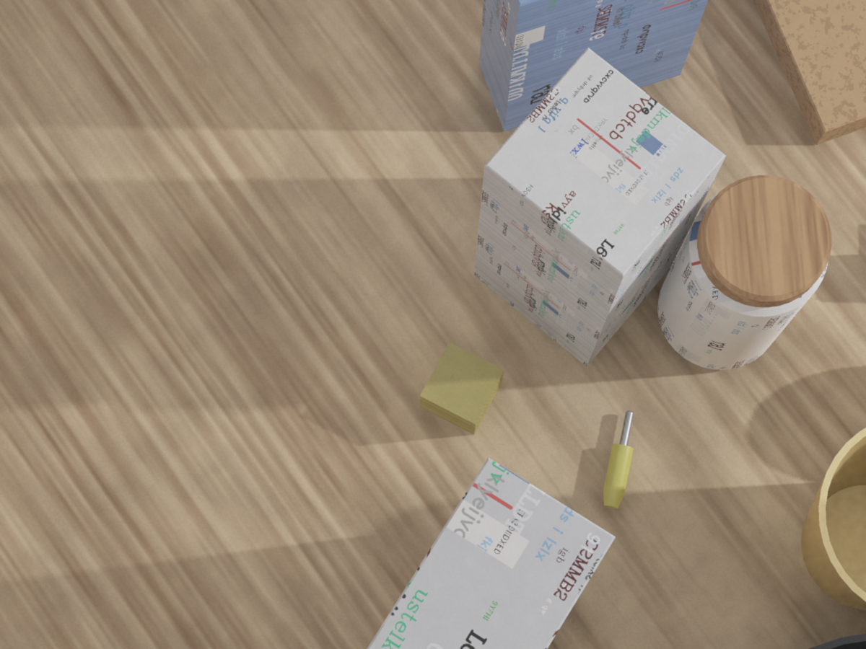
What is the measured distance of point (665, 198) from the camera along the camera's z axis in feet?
2.53

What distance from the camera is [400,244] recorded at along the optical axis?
956 millimetres

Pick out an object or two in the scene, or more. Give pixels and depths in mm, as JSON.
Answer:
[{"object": "plug", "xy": [618, 466], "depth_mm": 921}, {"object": "cube", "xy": [461, 388], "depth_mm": 909}]

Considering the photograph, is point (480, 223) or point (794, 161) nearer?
point (480, 223)

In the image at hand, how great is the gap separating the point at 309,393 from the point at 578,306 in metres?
0.16

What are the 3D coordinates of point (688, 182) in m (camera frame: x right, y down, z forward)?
(0.105, -0.058, 0.773)

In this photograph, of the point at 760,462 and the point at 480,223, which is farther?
the point at 760,462

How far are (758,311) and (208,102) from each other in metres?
0.32

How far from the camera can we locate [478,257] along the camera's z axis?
914 millimetres

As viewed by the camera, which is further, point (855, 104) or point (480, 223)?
point (855, 104)

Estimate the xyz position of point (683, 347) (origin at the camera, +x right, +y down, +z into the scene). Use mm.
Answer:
(122, 11, 923)

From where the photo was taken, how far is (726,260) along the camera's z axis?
808mm

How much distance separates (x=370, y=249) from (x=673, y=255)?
0.15 metres

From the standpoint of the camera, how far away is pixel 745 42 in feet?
3.22

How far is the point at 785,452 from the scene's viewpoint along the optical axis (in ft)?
3.06

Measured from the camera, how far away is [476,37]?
38.63 inches

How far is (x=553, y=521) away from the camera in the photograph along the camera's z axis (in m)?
0.72

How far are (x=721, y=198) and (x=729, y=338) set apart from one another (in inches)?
3.27
